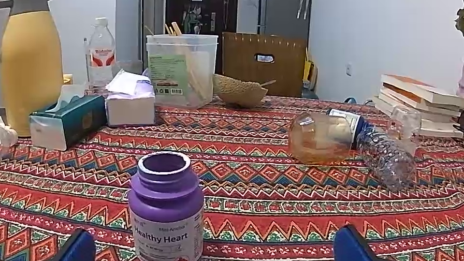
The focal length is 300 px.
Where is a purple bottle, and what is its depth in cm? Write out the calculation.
Position in the image: (166, 193)
Edge pixels: (130, 214), (202, 214)
Apparent span = 202 - 130 = 72 px
Actual span ~ 5.6 cm
Distance = focal length * actual span / apparent span = 300 * 5.6 / 72 = 23.3 cm
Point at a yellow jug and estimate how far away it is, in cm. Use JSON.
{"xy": [31, 53], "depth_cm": 46.5}
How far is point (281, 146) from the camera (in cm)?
52.0
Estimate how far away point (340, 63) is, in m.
2.124
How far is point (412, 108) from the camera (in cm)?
65.0
